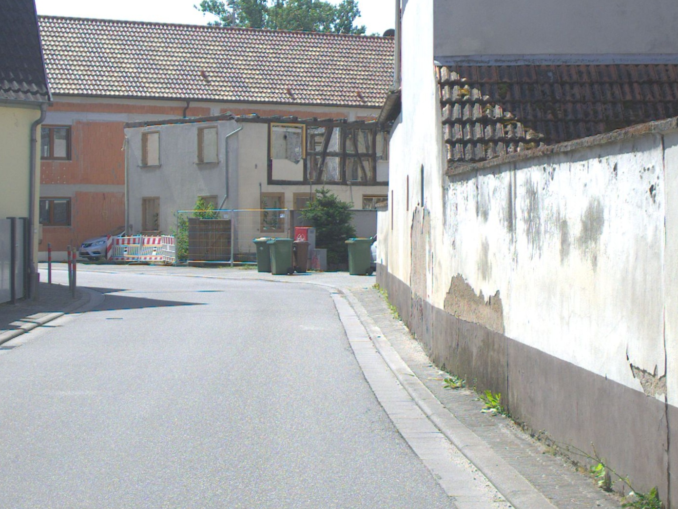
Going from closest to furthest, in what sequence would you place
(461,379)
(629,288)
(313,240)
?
(629,288)
(461,379)
(313,240)

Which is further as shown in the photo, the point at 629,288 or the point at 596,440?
the point at 596,440

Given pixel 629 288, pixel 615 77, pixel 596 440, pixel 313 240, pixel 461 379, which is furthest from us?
pixel 313 240

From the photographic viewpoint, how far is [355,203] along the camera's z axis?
53677mm

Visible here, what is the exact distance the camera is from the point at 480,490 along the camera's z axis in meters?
9.84

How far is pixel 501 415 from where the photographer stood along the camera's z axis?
1301 cm

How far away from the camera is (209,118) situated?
62379 mm

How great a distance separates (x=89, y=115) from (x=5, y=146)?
37922mm

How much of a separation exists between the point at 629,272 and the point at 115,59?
6455 cm

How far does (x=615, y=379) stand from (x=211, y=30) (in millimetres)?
68396

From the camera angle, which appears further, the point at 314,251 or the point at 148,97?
the point at 148,97

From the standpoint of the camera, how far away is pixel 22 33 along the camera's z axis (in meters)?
33.5

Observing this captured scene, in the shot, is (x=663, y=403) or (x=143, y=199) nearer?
(x=663, y=403)

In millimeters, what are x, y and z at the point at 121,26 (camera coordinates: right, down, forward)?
(-9675, -10060, 74055)

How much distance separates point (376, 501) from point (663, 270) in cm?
223

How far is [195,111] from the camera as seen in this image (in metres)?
72.1

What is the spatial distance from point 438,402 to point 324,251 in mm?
38620

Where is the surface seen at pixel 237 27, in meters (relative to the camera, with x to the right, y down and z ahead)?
(-4.72, -10.44, 77.26)

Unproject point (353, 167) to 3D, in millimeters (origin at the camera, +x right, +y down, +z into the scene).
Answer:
(559, -3255, 62966)

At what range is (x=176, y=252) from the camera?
206 feet

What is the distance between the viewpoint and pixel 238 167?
200ft

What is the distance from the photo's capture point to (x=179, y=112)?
236 feet

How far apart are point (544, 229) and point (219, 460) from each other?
2742mm
